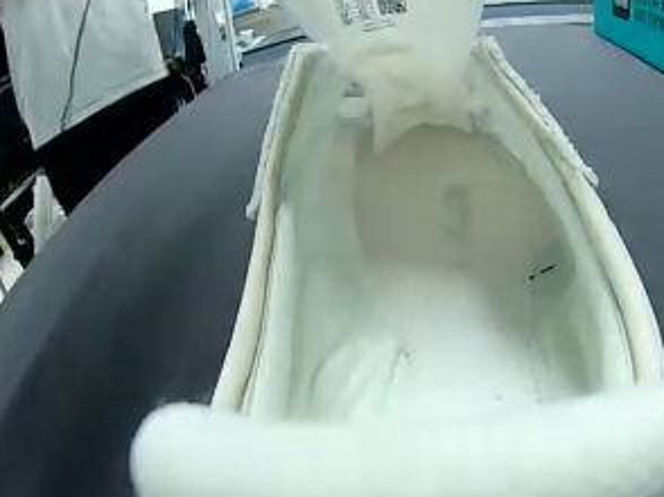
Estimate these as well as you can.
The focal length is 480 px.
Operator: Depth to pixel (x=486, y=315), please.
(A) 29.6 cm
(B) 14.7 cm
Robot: B
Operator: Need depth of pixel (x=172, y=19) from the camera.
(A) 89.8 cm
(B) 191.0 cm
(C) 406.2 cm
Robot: B
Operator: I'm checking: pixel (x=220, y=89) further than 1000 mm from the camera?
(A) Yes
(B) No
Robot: B
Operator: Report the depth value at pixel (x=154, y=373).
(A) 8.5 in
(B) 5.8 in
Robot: A
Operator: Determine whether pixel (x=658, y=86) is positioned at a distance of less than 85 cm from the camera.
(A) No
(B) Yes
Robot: B
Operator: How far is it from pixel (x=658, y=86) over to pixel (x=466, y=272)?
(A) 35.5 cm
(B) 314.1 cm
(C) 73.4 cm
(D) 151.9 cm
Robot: A
